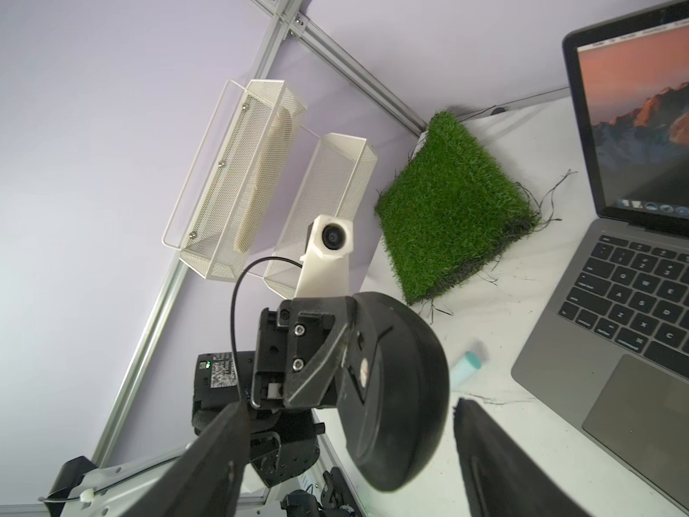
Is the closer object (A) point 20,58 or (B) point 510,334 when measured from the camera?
(B) point 510,334

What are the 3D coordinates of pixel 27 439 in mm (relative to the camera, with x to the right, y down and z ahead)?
(-588, 313, 552)

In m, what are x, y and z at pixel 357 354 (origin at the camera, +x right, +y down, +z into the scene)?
(0.006, 0.041, 0.135)

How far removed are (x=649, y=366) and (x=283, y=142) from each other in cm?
54.3

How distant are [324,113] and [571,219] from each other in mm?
520

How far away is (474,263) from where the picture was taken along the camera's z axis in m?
0.464

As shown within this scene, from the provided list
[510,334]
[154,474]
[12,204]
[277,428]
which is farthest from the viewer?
[12,204]

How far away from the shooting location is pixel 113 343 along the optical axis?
57.5cm

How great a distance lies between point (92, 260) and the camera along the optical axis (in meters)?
0.535

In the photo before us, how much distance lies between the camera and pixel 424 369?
0.101 m

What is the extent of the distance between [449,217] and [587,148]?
0.778 ft

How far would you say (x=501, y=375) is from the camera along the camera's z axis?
15.49 inches

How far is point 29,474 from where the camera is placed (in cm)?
56.5

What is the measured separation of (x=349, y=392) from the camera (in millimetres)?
131

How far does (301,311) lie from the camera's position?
20.0cm

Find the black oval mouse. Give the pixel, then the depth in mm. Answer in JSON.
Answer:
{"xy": [395, 380], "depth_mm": 99}

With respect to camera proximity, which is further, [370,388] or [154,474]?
[154,474]

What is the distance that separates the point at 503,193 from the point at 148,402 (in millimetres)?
775
